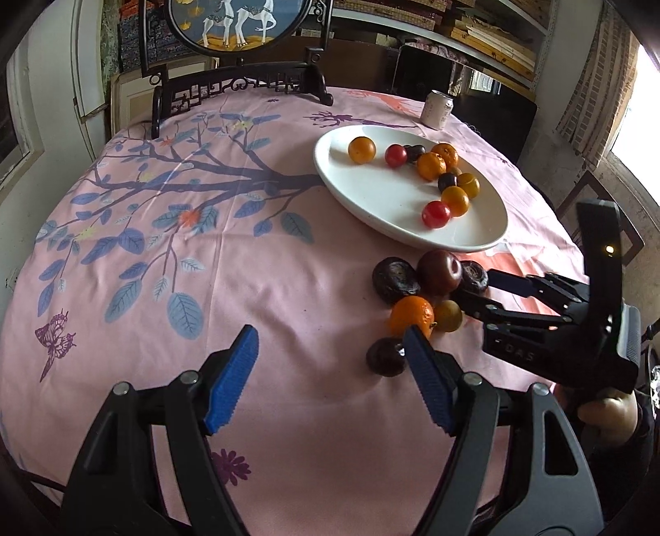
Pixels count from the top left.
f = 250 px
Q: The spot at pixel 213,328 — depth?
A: 0.164 metres
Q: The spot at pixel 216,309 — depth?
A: 0.174 metres
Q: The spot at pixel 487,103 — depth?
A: 1.019 metres
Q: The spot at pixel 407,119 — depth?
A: 0.508 metres
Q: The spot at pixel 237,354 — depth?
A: 0.092 metres
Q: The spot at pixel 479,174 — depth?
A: 0.321 metres
